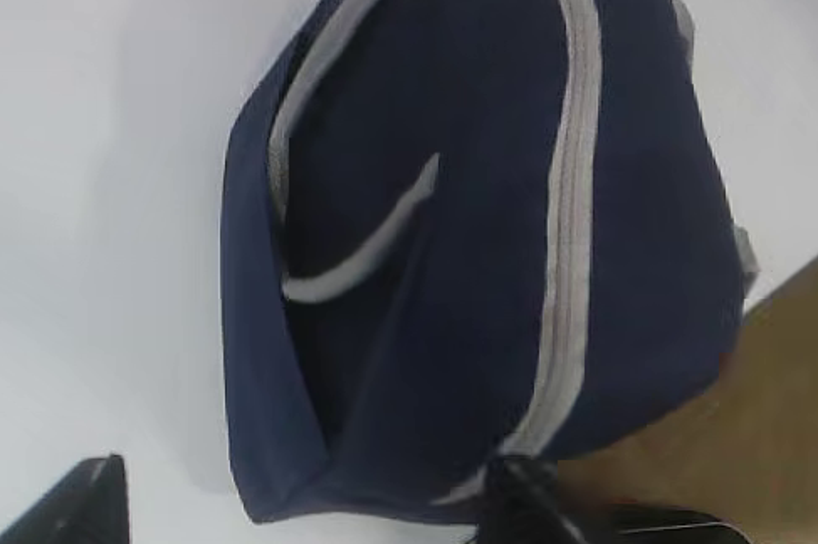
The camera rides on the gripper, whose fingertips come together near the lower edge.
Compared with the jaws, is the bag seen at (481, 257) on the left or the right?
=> right
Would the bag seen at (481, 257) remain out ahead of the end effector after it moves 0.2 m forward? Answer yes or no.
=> no
